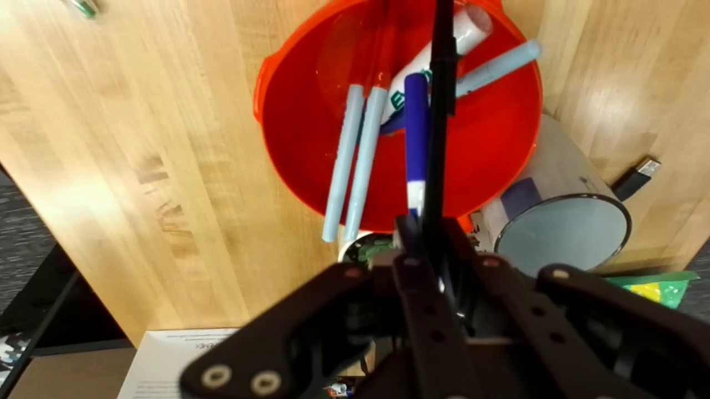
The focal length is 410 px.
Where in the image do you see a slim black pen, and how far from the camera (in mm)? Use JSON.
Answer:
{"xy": [442, 88], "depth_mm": 138}

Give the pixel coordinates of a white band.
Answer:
[416,195]

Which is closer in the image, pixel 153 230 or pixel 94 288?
pixel 153 230

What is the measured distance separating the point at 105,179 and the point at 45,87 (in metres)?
0.08

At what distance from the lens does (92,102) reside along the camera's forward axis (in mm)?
287

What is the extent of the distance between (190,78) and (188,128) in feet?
0.13

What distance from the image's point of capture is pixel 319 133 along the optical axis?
0.26 meters

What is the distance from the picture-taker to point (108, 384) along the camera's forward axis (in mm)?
910

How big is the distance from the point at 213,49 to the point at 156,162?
110 mm

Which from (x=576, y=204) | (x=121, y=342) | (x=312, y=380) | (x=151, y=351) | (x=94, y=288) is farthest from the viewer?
(x=121, y=342)

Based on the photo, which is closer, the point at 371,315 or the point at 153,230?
the point at 371,315

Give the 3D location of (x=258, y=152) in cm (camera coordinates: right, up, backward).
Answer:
(-7.4, 3.6, -30.9)

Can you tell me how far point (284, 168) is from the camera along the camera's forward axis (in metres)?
0.23

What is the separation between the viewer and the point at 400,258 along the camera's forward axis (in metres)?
0.13

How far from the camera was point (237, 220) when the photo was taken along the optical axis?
0.36 meters

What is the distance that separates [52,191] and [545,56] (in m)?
0.39

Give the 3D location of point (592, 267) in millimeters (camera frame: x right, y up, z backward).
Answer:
(142, -41, -245)

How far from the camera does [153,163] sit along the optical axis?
31.9 cm

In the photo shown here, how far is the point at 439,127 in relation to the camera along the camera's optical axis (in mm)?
138
